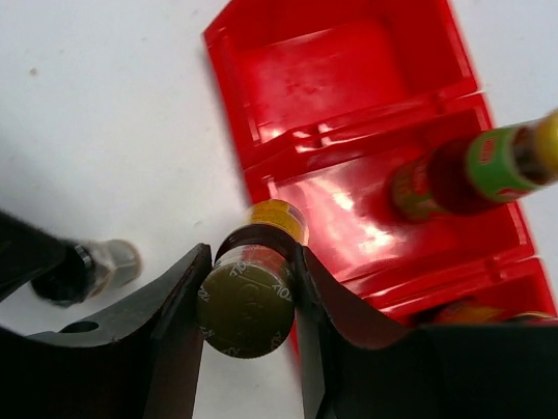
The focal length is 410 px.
Question: From this vantage point, how far off is the yellow-capped bottle at pixel (x=503, y=163)? No need to be exact. Reply in plain English.
Answer: The range from the camera to the yellow-capped bottle at pixel (x=503, y=163) is 20 cm.

Question: From this vantage point, how far off is pixel (x=102, y=46)? No need to be exact. Reply in plain English.
Answer: The range from the camera to pixel (x=102, y=46) is 36 cm.

Question: From this vantage point, how far off is pixel (x=354, y=307)? No need to be exact. Reply in plain English.
Answer: The range from the camera to pixel (x=354, y=307) is 9 cm.

Question: From this vantage point, how far off is pixel (x=157, y=359)? No need to be exact. Reply in plain English.
Answer: The range from the camera to pixel (x=157, y=359) is 7 cm.

Question: From this vantage point, how far off is pixel (x=446, y=379)? No need to be exact. Reply in plain English.
Answer: The range from the camera to pixel (x=446, y=379) is 3 cm.

Question: From this vantage point, how far off is pixel (x=192, y=114)? No need to be exact. Reply in plain English.
Answer: The range from the camera to pixel (x=192, y=114) is 36 cm.

Question: Need depth of pixel (x=310, y=266) from the camera. No need to be exact. Reply in plain English.
Answer: The depth at pixel (x=310, y=266) is 12 cm.

Question: How far off is pixel (x=310, y=289) from whoever took this picture? No need to be exact. Reply in plain English.
Answer: The depth of pixel (x=310, y=289) is 10 cm.

